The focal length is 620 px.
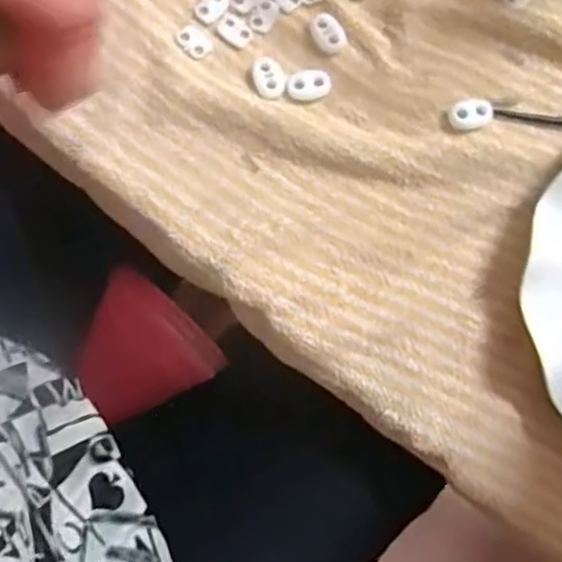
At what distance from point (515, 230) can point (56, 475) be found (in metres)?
0.273

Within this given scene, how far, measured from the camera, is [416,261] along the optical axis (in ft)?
1.038

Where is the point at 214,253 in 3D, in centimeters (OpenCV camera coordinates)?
(-3.3, -1.5, 31.4)

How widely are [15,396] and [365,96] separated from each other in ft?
0.832

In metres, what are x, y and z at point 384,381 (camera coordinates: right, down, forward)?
(0.051, 0.047, 0.315)

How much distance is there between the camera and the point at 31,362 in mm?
376

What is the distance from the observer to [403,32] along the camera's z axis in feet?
1.029

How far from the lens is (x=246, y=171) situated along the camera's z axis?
0.317 metres

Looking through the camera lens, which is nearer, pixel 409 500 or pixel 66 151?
pixel 66 151

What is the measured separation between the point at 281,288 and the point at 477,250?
10.1 cm

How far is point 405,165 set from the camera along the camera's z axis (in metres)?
0.308

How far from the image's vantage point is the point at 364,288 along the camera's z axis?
314mm

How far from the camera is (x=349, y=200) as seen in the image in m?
0.314

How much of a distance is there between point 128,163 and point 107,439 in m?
0.155

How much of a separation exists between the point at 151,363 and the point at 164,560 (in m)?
0.205

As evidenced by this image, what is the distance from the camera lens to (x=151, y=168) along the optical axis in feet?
1.037

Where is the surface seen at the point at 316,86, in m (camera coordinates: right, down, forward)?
(0.018, -0.102, 0.312)

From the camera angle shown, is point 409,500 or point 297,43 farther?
point 409,500

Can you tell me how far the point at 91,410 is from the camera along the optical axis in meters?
0.374

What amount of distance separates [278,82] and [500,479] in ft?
0.733
